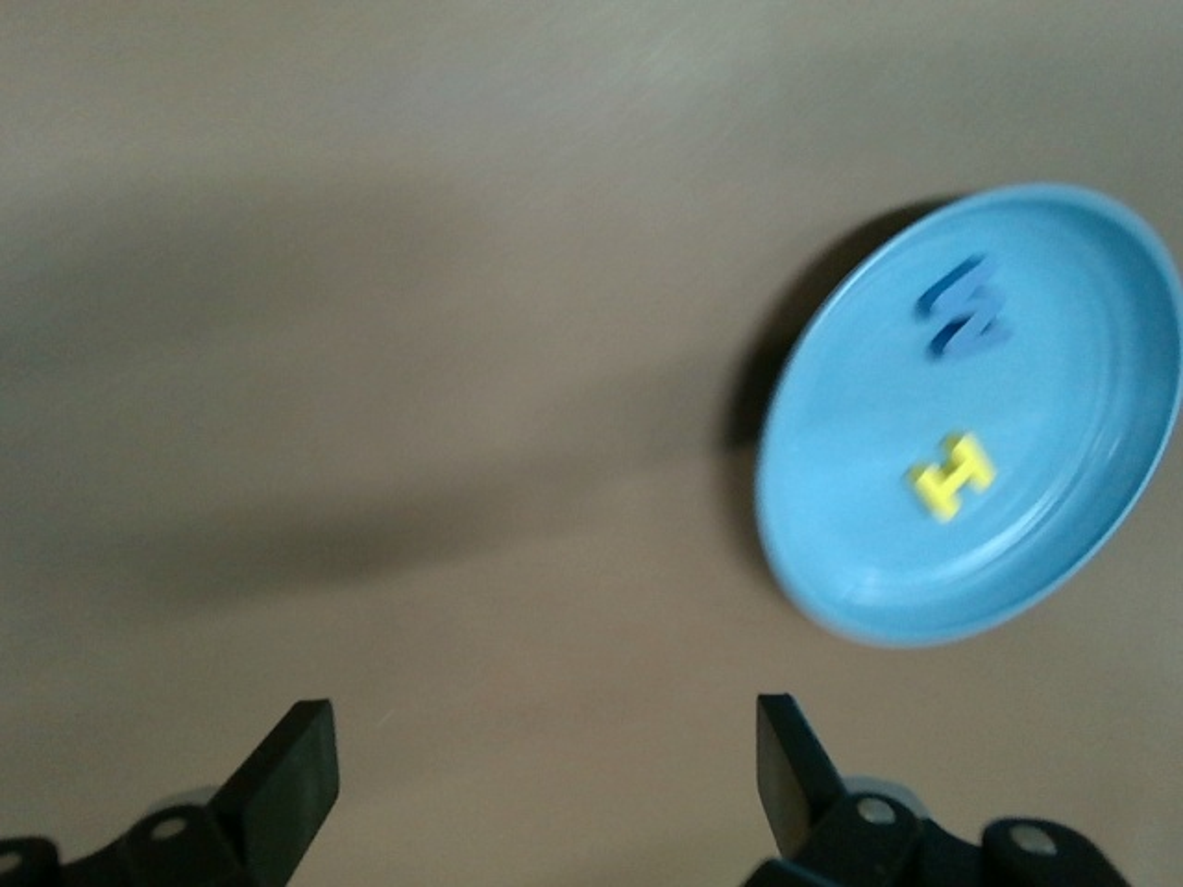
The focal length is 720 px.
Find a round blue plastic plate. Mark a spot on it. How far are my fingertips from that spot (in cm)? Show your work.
Where the fingertips would meet: at (548, 706), depth ≈ 16.4 cm
Round blue plastic plate: at (1036, 573), depth ≈ 33.5 cm
Ahead = object depth - fingertip depth = 33.5 - 16.4 = 17.1 cm
Right of the fingertips ≈ 21.9 cm
Down from the fingertips ≈ 0.0 cm
Total distance = sqrt(ahead^2 + right^2 + down^2) = sqrt(17.1^2 + 21.9^2 + 0.0^2) = 27.8 cm
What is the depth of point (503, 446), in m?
0.28
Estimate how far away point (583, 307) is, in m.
0.26
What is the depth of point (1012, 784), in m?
0.43
